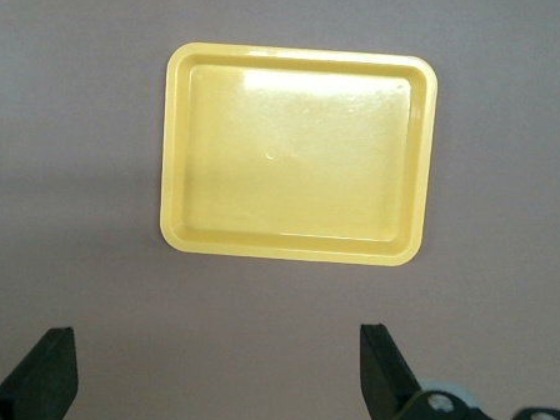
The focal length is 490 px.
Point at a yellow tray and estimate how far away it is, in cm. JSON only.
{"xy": [299, 149], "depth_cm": 63.0}
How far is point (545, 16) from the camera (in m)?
0.602
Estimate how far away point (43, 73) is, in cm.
62.9
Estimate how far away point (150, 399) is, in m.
0.672
